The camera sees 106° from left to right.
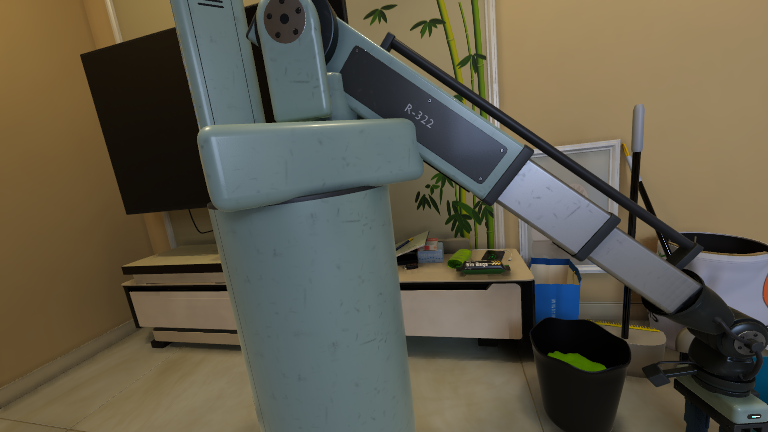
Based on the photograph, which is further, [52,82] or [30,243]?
[52,82]

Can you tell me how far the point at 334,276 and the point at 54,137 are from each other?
1936 mm

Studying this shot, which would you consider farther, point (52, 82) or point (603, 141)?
point (52, 82)

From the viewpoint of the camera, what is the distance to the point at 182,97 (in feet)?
3.917

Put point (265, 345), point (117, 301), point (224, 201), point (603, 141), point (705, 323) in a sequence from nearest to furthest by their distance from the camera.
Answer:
point (224, 201)
point (265, 345)
point (705, 323)
point (603, 141)
point (117, 301)

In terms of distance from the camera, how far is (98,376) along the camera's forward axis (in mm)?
1330

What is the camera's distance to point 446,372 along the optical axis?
1102 millimetres

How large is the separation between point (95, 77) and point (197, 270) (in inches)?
37.45

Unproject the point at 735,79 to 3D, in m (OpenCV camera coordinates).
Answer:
(1.253, -0.487, 1.034)

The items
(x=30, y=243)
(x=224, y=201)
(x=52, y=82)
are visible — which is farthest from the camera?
(x=52, y=82)

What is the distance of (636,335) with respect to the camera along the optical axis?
0.989 meters

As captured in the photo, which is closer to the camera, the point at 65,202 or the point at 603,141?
the point at 603,141

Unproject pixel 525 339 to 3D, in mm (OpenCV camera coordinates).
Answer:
(513, 448, 1052)

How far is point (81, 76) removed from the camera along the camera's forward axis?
154.3cm

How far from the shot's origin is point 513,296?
1.030 meters

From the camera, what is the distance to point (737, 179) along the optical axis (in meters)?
1.093

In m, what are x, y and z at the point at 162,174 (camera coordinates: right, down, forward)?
(-0.993, -0.186, 1.300)

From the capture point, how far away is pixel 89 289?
1.514 meters

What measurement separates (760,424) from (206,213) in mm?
2047

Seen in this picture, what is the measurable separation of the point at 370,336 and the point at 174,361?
1.474 m

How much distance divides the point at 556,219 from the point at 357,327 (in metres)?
0.317

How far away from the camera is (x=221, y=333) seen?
1.392 meters

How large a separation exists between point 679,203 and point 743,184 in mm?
203
